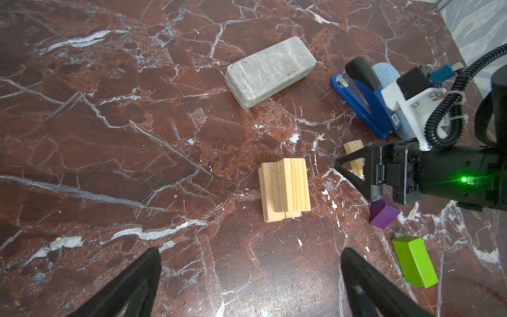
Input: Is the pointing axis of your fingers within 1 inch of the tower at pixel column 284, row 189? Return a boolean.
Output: False
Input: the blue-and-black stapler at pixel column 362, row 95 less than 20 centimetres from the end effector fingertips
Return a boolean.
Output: False
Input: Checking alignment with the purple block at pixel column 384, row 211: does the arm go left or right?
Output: Right
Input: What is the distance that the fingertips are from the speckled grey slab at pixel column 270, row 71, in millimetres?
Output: Roughly 276 millimetres
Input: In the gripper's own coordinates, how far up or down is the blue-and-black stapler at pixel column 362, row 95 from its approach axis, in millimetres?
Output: 33 millimetres up
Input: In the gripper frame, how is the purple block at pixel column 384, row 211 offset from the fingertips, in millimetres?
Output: 217 millimetres right, then 114 millimetres down, then 156 millimetres forward
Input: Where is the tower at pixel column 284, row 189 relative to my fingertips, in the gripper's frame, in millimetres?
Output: 41 millimetres right, then 39 millimetres down, then 113 millimetres forward
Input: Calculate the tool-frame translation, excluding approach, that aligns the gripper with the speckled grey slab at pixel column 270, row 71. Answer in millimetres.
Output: 33 millimetres right, then 74 millimetres up
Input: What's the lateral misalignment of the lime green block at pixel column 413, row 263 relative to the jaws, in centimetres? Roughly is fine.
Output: 25 centimetres right
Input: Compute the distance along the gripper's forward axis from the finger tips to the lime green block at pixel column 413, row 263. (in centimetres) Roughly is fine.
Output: Roughly 11 centimetres
